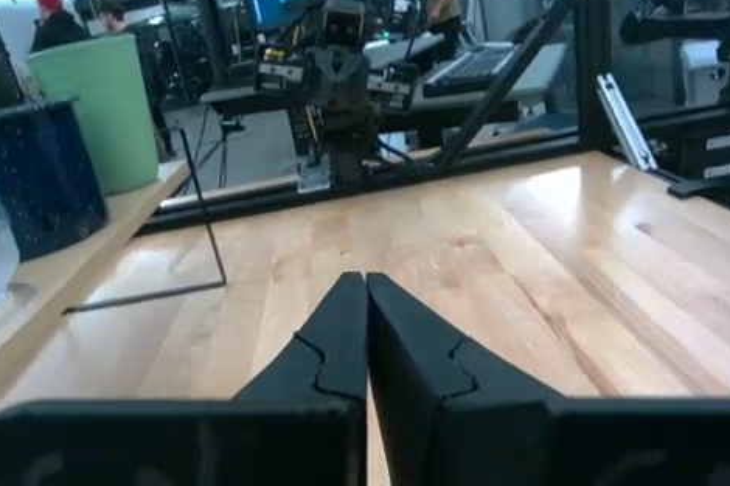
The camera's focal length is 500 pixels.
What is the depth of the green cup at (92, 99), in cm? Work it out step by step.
Real span ~ 12.3 cm
Endpoints: (79, 42), (113, 193)
Span in pixels = sqrt((113 - 79)**2 + (193 - 42)**2) = 155 px
Depth = focal length * real span / span in pixels = 500 * 12.3 / 155 = 39.7 cm
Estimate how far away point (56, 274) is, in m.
0.28
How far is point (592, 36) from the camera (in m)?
0.68
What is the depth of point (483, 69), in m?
1.03
